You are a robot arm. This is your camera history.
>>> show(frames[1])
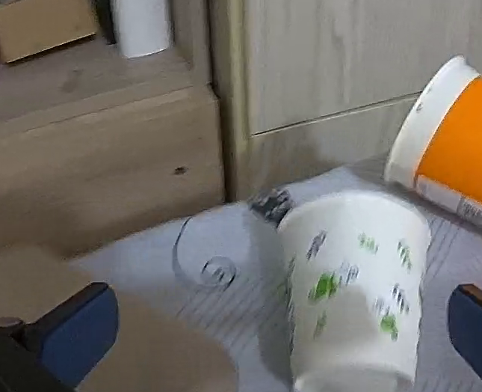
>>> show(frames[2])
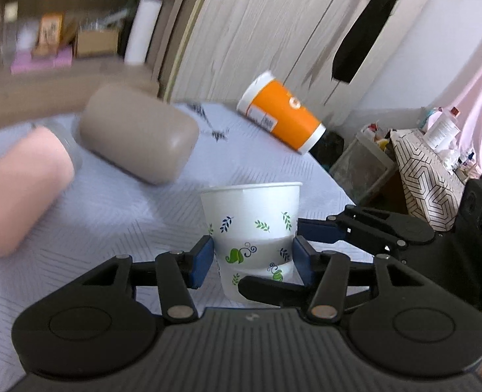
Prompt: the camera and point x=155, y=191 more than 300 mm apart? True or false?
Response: False

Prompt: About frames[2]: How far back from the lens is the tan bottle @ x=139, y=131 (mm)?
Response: 194 mm

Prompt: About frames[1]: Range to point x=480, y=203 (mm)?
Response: 283 mm

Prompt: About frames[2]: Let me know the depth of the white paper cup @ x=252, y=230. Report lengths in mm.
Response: 145 mm

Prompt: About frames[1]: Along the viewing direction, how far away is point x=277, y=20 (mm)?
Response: 496 mm

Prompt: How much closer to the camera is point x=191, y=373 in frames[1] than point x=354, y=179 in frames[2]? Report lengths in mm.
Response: 843 mm

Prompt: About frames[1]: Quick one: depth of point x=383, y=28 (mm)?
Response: 544 mm

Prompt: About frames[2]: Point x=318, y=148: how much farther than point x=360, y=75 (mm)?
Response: 253 mm

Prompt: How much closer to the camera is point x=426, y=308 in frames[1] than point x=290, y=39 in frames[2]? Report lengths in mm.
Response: 309 mm

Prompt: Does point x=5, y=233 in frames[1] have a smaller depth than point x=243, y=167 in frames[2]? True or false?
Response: False

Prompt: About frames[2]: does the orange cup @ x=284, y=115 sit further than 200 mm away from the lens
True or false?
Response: True

